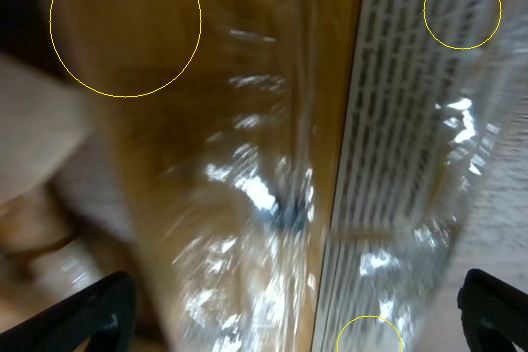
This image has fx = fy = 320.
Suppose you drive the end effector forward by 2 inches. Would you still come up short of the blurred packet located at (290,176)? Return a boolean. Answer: false
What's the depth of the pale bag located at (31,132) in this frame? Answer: 3.4 inches.
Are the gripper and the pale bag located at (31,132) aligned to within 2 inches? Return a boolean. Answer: false
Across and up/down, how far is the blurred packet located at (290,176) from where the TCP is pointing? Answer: It needs 0.2 inches left and 1.2 inches up.
